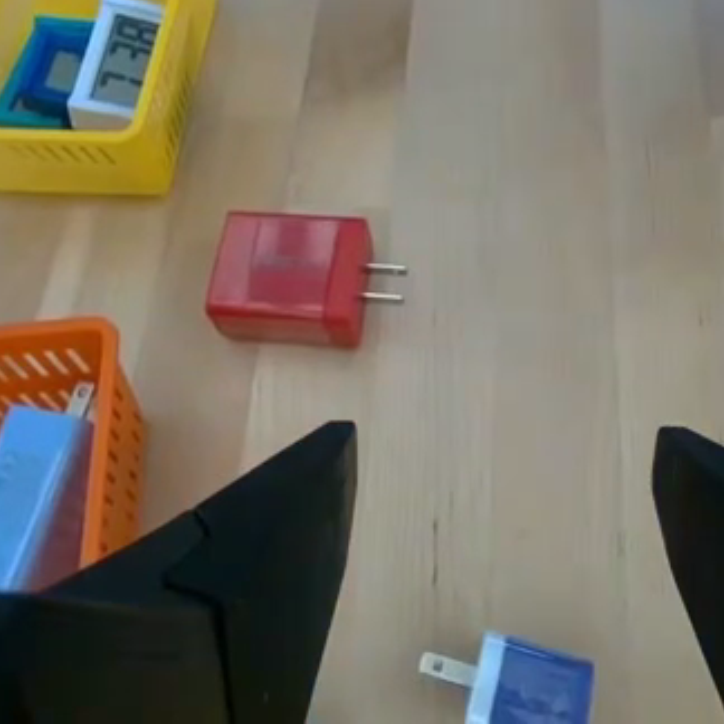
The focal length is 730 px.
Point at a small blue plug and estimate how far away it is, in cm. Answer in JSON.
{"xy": [519, 682], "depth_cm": 21.0}
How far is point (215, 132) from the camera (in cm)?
33.1
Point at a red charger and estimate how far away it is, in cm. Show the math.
Location: (289, 273)
Edge pixels: (213, 272), (369, 283)
Size in the image = √((369 - 213)² + (283 - 272)²) = 156 px
Physical size ≈ 5.8 cm
Depth = focal length · physical size / size in the image = 730 · 5.8 / 156 = 27.1 cm
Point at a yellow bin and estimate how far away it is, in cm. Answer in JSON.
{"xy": [30, 59], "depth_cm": 31.4}
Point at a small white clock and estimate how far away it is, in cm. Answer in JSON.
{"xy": [121, 59], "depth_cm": 30.6}
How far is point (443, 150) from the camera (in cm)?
32.4
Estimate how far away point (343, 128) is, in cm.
33.1
